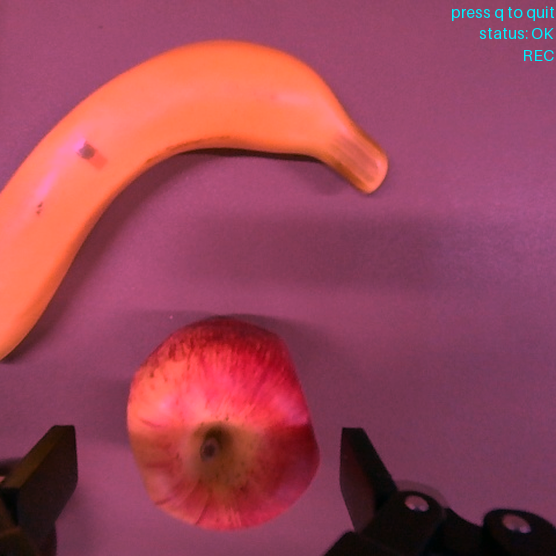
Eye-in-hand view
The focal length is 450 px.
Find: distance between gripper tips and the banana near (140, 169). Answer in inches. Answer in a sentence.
The gap is 4.2 inches.
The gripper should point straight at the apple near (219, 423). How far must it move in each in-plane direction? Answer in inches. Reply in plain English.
0.2 inches to the right and 0.7 inches up to line up with the apple near (219, 423).
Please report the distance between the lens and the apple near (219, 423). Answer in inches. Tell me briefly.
5.7 inches.
